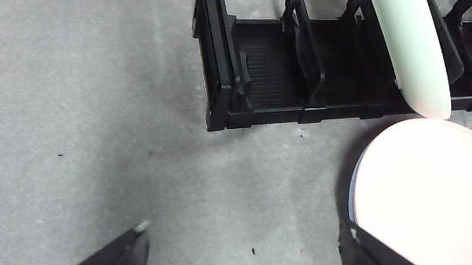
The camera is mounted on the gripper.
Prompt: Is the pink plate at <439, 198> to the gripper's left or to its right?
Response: I'd say right.

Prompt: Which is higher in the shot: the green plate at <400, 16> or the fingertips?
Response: The green plate at <400, 16> is higher in the shot.

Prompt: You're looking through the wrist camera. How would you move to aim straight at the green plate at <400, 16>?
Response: 11.0cm right and 5.3cm up, roughly.

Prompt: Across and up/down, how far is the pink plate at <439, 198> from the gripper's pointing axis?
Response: It's 19.0cm right and 12.1cm down in the gripper's frame.

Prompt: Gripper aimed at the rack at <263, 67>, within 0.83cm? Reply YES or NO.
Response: NO.

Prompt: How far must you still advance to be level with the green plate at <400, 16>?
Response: I'd say 19.2cm.

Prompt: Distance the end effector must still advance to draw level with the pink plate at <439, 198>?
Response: 24.1cm ahead.

